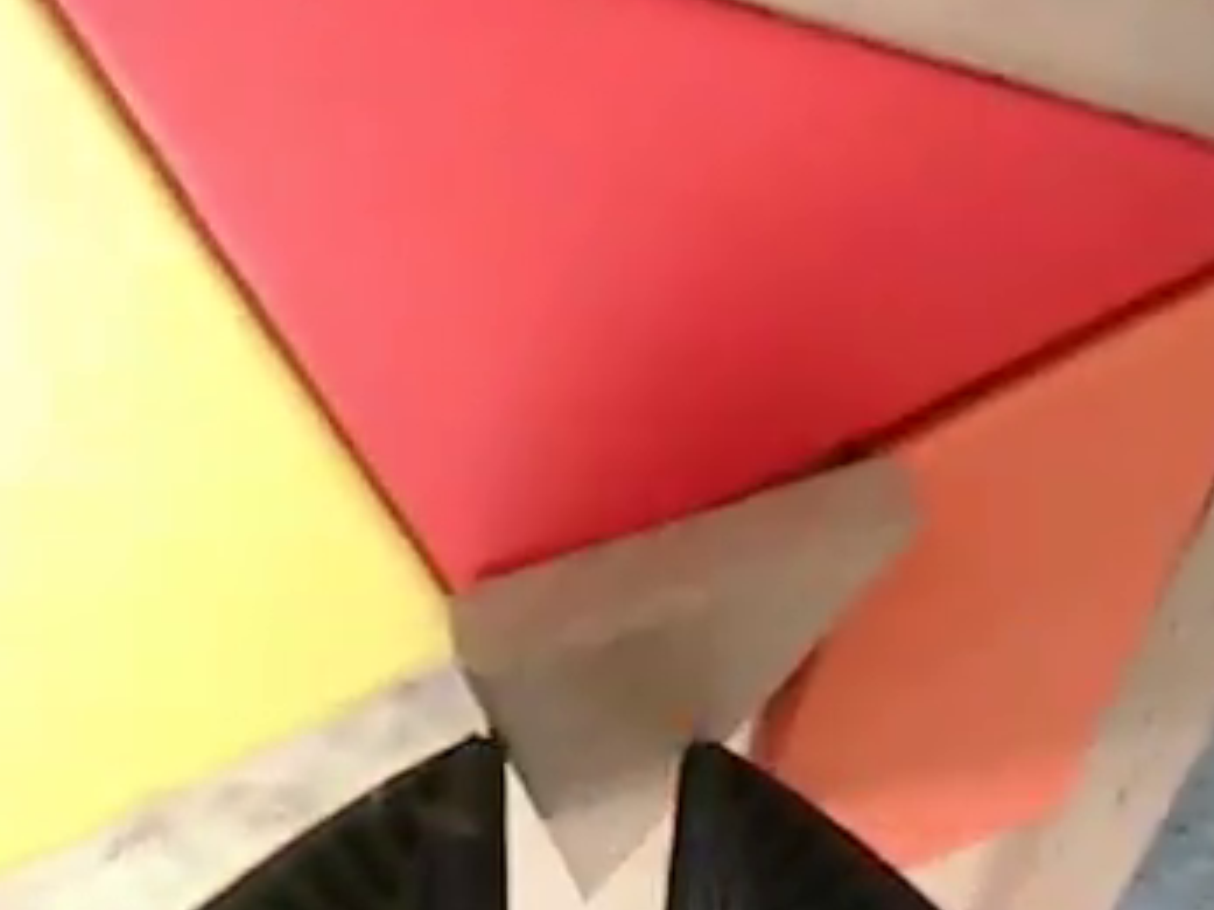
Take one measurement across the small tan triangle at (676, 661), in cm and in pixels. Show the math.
Real size ≈ 3.4 cm
Edges: (508, 752), (912, 535)
Size in pixels = √((912 − 508)² + (752 − 535)²) = 459 px
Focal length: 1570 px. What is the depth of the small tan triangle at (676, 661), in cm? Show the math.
Depth = focal length × real size / size in pixels = 1570 × 3.4 / 459 = 11.6 cm
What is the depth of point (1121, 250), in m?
0.110
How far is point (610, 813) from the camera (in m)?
0.124
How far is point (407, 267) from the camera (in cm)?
11.0
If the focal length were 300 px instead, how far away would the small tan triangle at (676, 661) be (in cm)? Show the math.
Depth = focal length × real size / size in pixels = 300 × 3.4 / 459 = 2.2 cm
